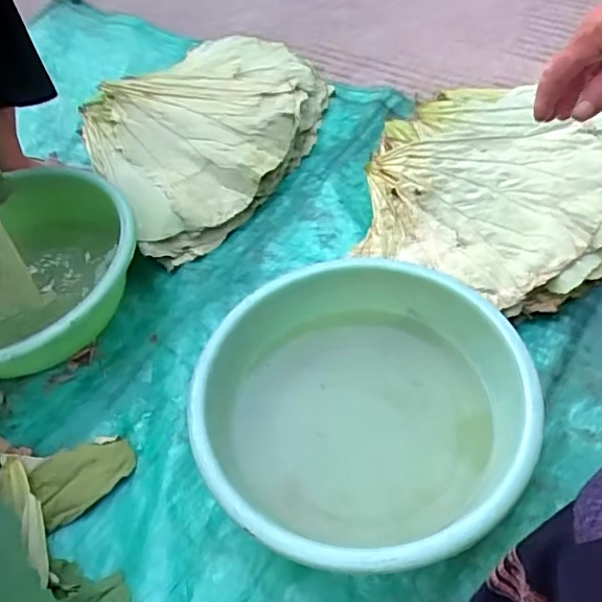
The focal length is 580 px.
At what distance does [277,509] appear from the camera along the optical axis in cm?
57.9

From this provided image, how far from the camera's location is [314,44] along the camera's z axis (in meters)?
1.264

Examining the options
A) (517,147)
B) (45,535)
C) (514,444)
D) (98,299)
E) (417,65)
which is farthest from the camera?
(417,65)

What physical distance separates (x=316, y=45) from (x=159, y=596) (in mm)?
1101

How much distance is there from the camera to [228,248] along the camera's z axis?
2.812ft

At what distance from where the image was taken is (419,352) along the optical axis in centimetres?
72.2

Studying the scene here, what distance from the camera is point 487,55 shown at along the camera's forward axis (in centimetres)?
116.2

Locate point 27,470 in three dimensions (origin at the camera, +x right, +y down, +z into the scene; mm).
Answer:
(-301, 187, 645)

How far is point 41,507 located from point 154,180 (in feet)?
1.686

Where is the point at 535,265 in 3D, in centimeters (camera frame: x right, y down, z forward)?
(29.5, -4.4, 73.3)

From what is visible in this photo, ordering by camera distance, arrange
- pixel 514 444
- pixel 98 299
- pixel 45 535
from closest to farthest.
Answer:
pixel 514 444, pixel 45 535, pixel 98 299

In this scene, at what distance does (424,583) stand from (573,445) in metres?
0.225

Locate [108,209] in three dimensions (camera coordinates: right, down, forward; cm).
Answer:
(-29.1, -13.8, 88.5)

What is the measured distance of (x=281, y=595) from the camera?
0.558 meters

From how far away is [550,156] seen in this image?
831mm

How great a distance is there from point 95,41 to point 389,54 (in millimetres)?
648

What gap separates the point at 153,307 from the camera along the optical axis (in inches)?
31.79

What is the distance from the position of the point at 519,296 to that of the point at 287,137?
18.12 inches

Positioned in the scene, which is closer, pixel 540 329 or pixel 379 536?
pixel 379 536

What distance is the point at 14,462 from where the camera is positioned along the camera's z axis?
2.110 feet

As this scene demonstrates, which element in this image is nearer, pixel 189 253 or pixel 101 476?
pixel 101 476

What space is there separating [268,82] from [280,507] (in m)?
0.751

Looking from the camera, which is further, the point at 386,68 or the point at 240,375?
the point at 386,68
